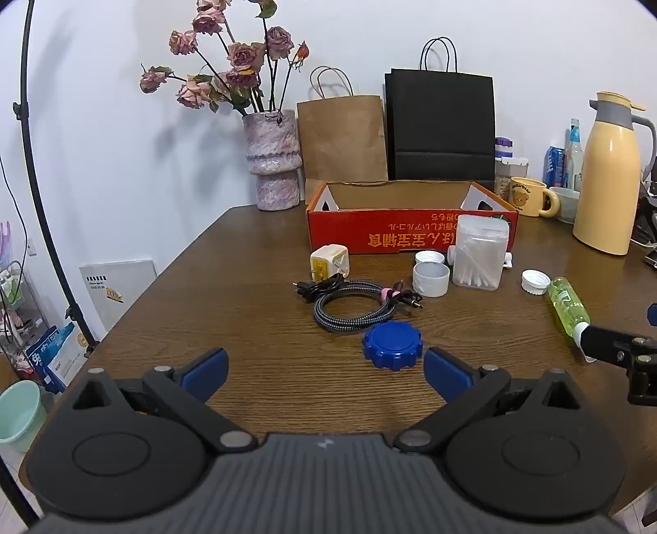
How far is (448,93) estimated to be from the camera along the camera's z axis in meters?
0.572

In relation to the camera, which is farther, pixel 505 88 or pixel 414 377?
pixel 505 88

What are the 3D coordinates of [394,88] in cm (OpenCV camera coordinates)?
(14.9, -41.4, 58.2)

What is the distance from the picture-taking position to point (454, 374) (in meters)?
0.105

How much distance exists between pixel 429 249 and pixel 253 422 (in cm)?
35.1

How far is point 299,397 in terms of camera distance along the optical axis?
0.767 feet

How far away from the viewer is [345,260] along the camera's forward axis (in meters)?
0.397

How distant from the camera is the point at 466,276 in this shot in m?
0.351

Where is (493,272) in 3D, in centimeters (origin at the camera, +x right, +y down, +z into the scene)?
(20.3, -0.2, 33.6)

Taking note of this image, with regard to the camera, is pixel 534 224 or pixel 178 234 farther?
pixel 178 234

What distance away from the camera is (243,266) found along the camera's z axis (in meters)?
0.463

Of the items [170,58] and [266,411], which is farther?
[170,58]

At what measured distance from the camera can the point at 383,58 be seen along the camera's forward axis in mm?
631

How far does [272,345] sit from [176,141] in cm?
75.1

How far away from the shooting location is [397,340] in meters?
0.261

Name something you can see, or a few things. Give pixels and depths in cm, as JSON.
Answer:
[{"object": "blue lid", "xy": [392, 344], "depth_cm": 25.8}]

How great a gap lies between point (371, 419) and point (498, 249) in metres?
0.244

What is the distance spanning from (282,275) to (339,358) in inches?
7.34
